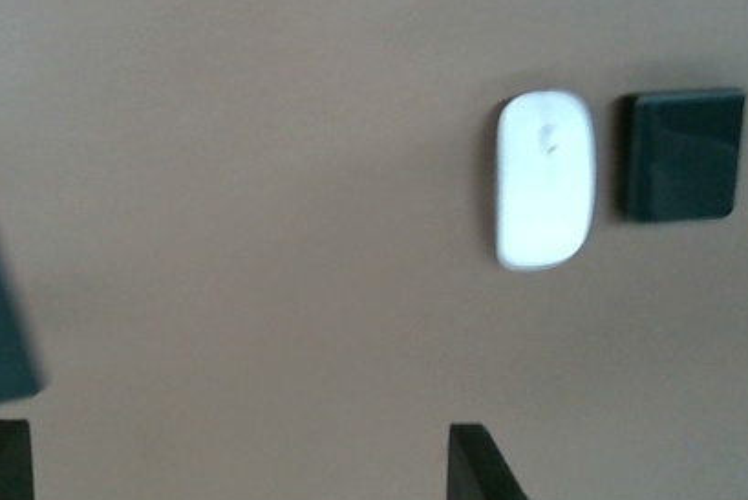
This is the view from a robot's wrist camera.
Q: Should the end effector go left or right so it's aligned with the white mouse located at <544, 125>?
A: Going by the photo, right.
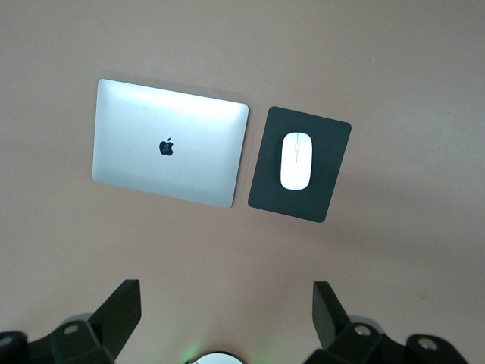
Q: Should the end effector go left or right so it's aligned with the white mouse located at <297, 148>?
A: Going by the photo, right.
